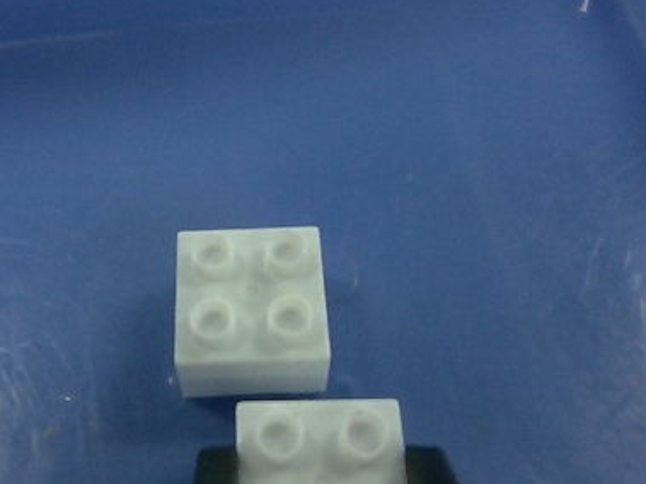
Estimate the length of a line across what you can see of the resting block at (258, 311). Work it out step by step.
Real size ≈ 3.2 cm
Edge pixels: (175, 315), (325, 308)
Size in the image = sqrt((325 - 175)^2 + (315 - 308)^2) = 150 px
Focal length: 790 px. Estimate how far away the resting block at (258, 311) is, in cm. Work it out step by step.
Depth = focal length * real size / size in the image = 790 * 3.2 / 150 = 16.9 cm
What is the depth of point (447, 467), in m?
0.14
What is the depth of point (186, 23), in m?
0.25
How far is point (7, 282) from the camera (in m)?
0.20
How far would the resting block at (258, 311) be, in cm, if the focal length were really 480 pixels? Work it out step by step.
Depth = focal length * real size / size in the image = 480 * 3.2 / 150 = 10.2 cm
